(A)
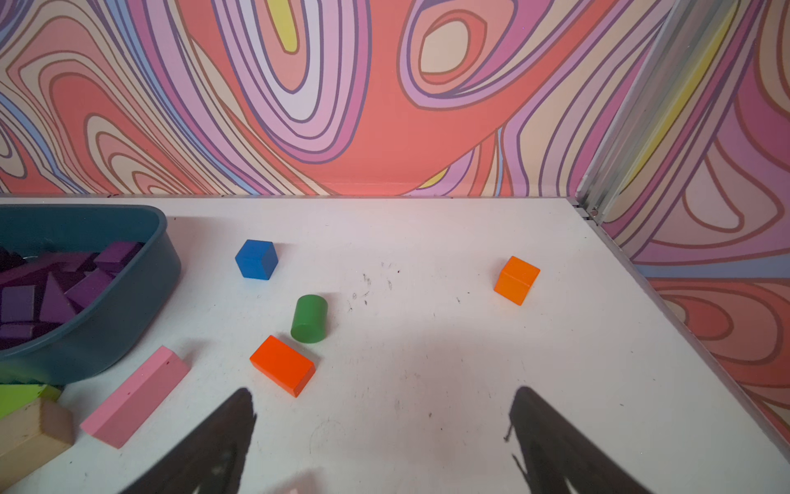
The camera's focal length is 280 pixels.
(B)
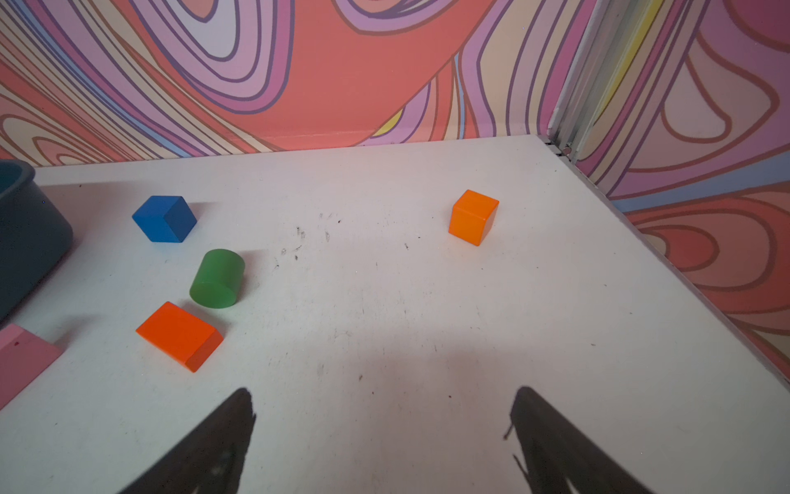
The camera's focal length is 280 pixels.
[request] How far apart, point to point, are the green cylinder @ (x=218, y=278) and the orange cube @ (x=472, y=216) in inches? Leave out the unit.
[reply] 7.9
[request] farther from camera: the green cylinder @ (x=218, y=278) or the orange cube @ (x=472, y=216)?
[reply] orange cube
